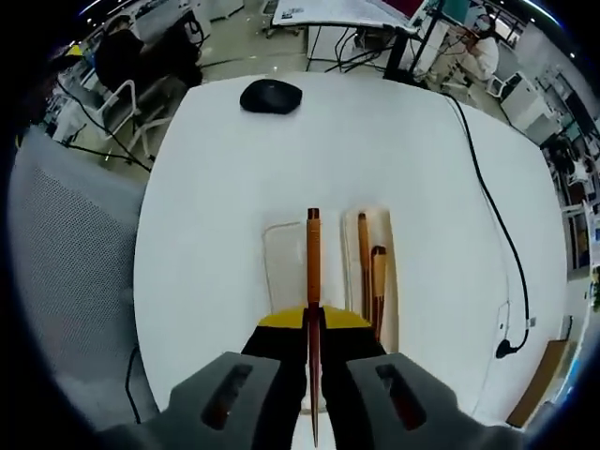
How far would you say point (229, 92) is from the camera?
28.8 cm

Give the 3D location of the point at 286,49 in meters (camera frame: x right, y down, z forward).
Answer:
(-0.251, -1.824, 1.534)

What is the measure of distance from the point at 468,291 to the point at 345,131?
291 millimetres

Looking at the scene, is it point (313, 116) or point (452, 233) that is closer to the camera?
point (452, 233)

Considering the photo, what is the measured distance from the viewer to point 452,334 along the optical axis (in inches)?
7.22

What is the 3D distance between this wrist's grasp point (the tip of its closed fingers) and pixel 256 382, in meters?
0.086

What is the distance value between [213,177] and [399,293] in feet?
0.900

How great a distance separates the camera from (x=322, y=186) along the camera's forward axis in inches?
9.28

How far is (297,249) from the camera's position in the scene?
8.39 inches

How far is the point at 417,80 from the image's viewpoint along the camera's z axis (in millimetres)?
1262

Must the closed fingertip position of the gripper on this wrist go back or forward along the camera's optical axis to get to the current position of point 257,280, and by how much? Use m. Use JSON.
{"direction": "forward", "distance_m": 0.076}

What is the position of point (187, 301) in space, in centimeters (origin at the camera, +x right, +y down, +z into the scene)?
(-14.8, 10.0, 19.3)

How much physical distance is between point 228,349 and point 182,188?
21.7 centimetres

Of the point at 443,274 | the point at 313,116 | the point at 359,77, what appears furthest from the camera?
the point at 359,77

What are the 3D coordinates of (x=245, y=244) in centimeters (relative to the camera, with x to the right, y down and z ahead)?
(-7.3, 2.8, 21.5)

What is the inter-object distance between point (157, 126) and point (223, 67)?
889mm

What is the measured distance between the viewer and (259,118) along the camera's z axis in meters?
0.266

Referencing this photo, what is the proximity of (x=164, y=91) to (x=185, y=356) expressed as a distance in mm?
2207

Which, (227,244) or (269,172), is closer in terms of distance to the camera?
(227,244)

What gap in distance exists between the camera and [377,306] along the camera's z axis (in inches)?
7.38

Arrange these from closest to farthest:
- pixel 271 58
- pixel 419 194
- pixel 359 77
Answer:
pixel 419 194
pixel 359 77
pixel 271 58

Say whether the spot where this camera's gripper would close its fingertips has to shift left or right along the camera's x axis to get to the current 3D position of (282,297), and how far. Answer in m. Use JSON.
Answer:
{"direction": "left", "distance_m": 0.040}

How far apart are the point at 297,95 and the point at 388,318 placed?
1.051ft

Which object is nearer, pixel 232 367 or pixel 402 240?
pixel 232 367

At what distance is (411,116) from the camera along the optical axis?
0.278 meters

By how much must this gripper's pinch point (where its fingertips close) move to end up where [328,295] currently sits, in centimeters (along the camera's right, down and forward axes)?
(0.9, 2.6, 7.3)

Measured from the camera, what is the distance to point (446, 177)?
24.6cm
